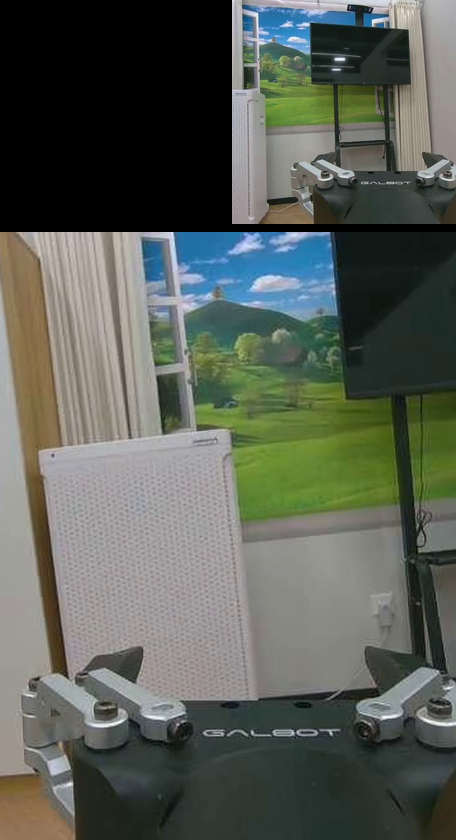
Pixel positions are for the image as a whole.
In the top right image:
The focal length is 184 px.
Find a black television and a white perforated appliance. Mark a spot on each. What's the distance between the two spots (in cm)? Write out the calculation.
Black television: pixel (360, 54), depth ~ 172.0 cm
White perforated appliance: pixel (242, 154), depth ~ 127.8 cm
Offset across the image ~ 117.0 cm
Depth offset = 172.0 - 127.8 = 44.2 cm
Total distance = sqrt(offset across the image**2 + depth offset**2) = sqrt(117.0**2 + 44.2**2) = 125.1 cm
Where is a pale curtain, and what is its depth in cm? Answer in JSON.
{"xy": [411, 93], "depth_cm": 192.4}
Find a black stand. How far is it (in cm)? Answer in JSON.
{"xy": [362, 144], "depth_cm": 167.3}
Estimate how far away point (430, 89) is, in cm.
192.8
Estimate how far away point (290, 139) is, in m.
1.830
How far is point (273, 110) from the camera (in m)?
1.804
